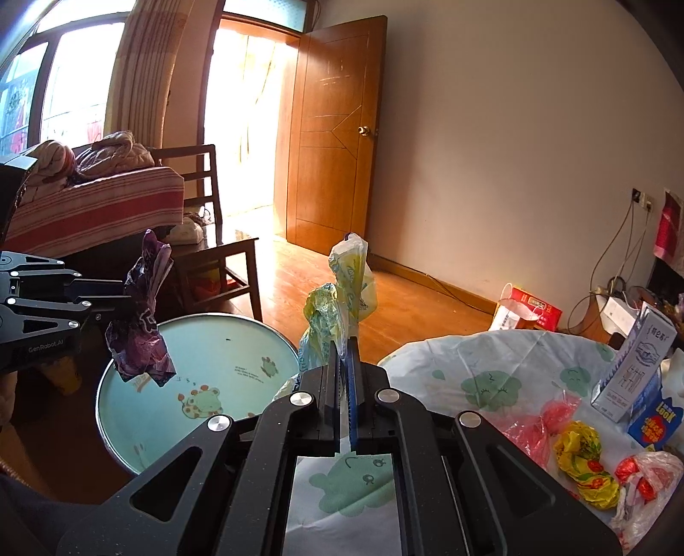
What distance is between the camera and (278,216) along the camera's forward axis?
7.672ft

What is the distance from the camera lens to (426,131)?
140.2 centimetres

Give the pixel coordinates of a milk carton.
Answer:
[637,359]

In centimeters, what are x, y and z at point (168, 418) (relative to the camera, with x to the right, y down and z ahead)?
(-23.7, 19.2, 27.6)

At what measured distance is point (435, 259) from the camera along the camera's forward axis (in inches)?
65.23

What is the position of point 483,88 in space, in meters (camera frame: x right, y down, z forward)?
(0.860, -1.137, 1.069)

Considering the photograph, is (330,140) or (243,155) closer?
(330,140)

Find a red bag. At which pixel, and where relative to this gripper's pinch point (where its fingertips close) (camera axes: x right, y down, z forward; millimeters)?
(539, 424), offset (143, 66, -3)

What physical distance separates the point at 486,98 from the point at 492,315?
1.341 m

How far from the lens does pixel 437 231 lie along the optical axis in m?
1.590

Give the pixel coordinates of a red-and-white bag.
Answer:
(650,479)

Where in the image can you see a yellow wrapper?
[584, 462]

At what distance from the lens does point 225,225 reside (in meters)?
1.245

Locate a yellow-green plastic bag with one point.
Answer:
[342,295]

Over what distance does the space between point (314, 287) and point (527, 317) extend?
1.234m

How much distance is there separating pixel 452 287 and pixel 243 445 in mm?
1734

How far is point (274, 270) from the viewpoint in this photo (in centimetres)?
181.9

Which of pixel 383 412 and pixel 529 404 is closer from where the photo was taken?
pixel 383 412

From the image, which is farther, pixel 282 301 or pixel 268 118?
pixel 268 118

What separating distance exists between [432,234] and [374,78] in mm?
1115

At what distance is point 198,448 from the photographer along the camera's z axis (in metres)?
0.053

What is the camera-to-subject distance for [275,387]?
31.0 cm
